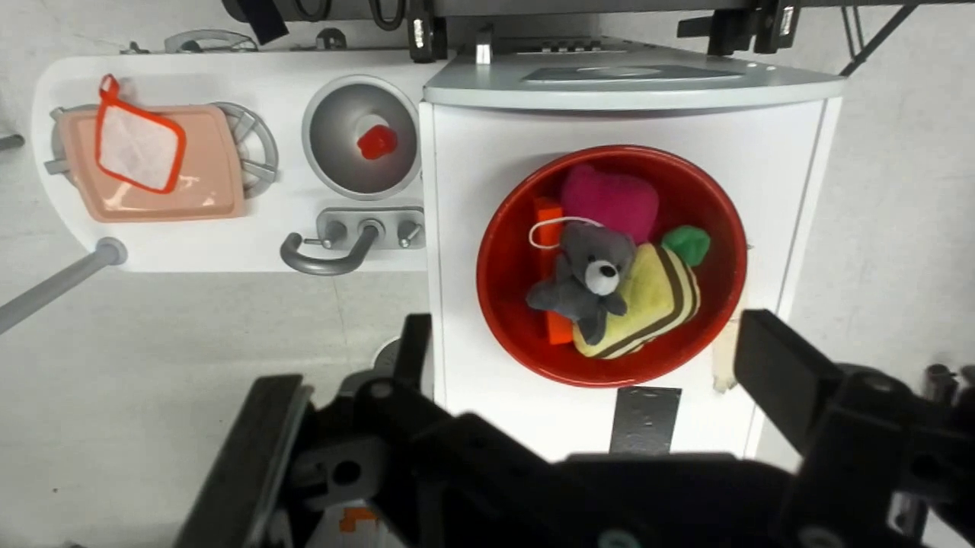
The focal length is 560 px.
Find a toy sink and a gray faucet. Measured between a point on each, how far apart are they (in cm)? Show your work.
Toy sink: at (330, 137), depth ≈ 74.7 cm
Gray faucet: at (327, 264), depth ≈ 63.7 cm
Offset in the image plane ≈ 17.4 cm
Depth offset = 74.7 − 63.7 = 11.0 cm
Straight-line distance = √(offset in the image plane² + depth offset²) = √(17.4² + 11.0²) = 20.6 cm
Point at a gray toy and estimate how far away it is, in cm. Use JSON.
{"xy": [583, 278], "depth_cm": 31.0}
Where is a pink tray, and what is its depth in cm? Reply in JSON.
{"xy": [214, 183], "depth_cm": 73.3}
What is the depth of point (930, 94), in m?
1.105
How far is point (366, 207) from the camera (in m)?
0.761
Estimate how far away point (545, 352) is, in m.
0.368
